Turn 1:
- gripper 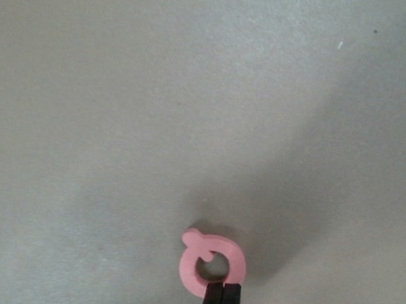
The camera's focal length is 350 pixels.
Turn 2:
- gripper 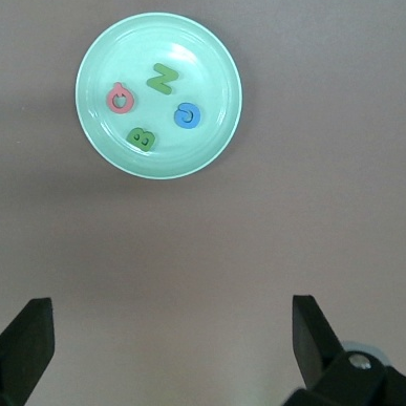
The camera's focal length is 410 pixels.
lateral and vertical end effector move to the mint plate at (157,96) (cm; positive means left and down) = [+4, -9]
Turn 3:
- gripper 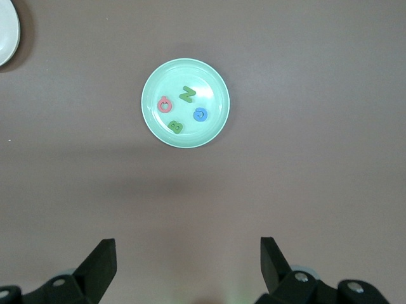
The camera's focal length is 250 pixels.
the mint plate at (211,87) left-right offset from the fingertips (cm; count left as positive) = -3
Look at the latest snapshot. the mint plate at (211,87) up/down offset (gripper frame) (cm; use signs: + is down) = -16
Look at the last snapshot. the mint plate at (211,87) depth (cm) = 56
